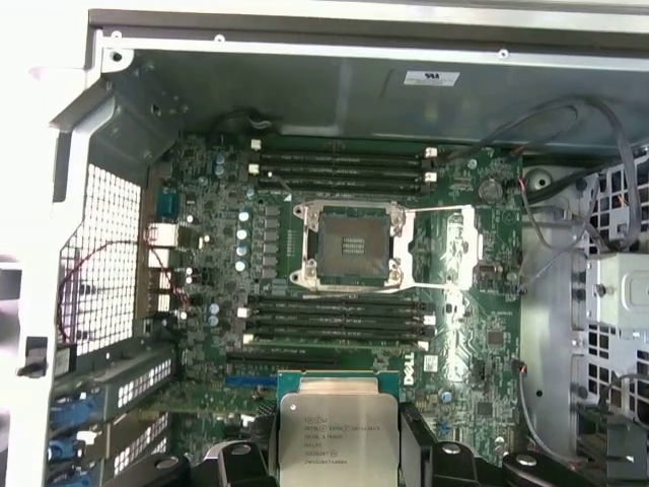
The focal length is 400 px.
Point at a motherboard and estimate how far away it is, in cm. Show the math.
Position in the image: (339, 254)
Edges: (152, 297), (519, 302)
Span in the image = √((519 − 152)² + (302 − 297)²) = 367 px
Actual span ≈ 30.1 cm
Distance = focal length × actual span ÷ span in the image = 400 × 30.1 ÷ 367 = 32.8 cm
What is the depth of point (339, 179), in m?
0.335
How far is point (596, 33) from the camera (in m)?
0.193
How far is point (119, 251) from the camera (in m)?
0.270
